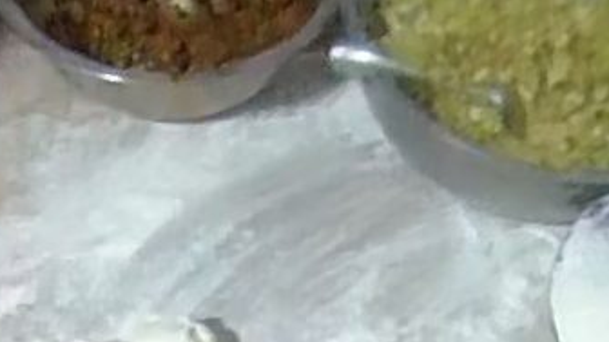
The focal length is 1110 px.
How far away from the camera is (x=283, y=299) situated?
72.2 cm

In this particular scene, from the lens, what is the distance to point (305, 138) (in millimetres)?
801

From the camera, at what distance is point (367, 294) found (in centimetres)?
72.8

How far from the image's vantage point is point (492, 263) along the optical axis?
75.3cm

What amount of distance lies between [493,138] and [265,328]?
214 millimetres

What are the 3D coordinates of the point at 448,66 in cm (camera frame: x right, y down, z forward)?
(10.4, -7.6, 81.1)

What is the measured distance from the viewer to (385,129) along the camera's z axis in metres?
0.789

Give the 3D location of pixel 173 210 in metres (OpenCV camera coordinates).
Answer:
(-0.090, 0.027, 0.756)

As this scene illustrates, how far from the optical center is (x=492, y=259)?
754 millimetres

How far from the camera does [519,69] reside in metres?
0.823

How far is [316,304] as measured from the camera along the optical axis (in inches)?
28.38

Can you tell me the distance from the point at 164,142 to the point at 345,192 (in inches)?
5.22

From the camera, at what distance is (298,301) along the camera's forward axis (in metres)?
0.721

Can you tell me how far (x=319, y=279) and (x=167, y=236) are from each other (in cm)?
10.7

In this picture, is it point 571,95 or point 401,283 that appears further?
point 571,95

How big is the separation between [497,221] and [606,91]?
0.136 m

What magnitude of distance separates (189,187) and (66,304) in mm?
122

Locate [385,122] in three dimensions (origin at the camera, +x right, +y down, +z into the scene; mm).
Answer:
(56, -34, 788)

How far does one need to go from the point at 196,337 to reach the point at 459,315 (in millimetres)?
178

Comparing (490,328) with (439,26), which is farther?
(439,26)

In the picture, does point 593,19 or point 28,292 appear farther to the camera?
point 593,19
